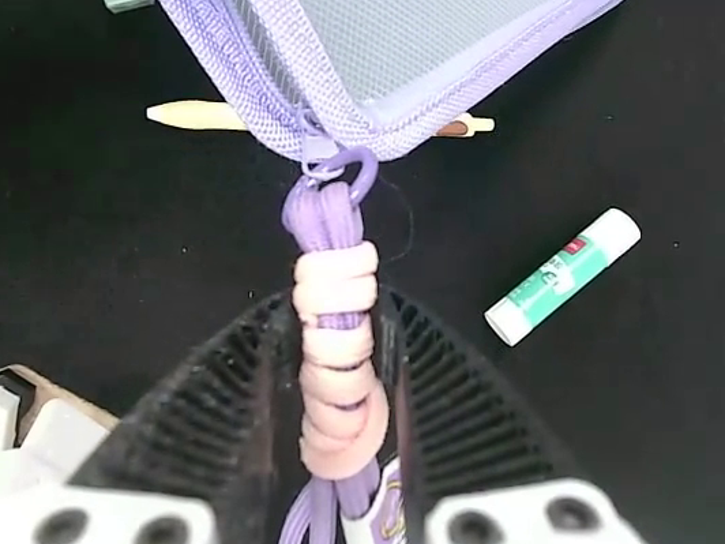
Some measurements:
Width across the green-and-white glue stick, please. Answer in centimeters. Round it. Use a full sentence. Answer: The green-and-white glue stick is approximately 2cm in width.
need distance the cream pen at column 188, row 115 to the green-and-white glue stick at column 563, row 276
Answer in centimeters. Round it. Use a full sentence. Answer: Measured in 3D, the distance from the cream pen to the green-and-white glue stick is 19cm.
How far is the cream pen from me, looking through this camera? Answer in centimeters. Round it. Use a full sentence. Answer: The distance from the camera to the cream pen is 25cm.
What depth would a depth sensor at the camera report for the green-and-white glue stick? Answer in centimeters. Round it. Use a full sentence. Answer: The estimated depth of the green-and-white glue stick from the camera is 30cm.
